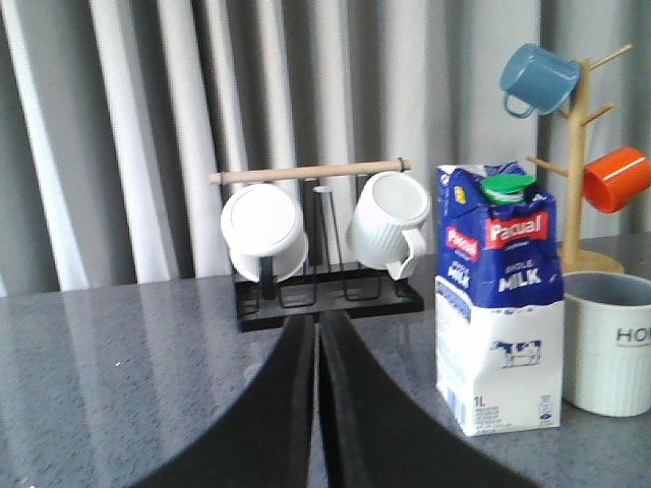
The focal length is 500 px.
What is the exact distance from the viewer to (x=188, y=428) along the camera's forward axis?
0.406 meters

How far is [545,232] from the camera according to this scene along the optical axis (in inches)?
13.59

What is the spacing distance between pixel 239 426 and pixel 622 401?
1.332 feet

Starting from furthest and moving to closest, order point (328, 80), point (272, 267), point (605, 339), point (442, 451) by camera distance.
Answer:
1. point (328, 80)
2. point (272, 267)
3. point (605, 339)
4. point (442, 451)

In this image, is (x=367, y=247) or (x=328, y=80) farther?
(x=328, y=80)

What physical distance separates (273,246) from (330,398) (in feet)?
1.377

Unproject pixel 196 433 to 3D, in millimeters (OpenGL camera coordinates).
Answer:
(-103, -168, -399)

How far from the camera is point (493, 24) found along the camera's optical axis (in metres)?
0.731

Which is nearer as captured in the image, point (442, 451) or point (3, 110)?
point (442, 451)

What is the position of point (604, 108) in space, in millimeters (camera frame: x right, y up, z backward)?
(354, 144, -640)

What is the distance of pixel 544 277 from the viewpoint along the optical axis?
347 millimetres

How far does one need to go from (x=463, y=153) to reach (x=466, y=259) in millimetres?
459

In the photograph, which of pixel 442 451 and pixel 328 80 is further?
pixel 328 80

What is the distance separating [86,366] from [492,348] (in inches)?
15.60

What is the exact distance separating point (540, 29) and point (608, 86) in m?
0.137

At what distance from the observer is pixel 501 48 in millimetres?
741

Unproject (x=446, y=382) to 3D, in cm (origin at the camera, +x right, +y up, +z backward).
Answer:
(9.8, -13.1, -40.9)

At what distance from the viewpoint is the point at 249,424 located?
70 mm

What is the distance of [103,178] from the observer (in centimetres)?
70.2

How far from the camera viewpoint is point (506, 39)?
738mm

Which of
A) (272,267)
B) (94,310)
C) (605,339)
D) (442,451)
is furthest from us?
(94,310)

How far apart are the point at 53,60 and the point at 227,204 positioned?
329 millimetres

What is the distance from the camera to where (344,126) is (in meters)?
0.705
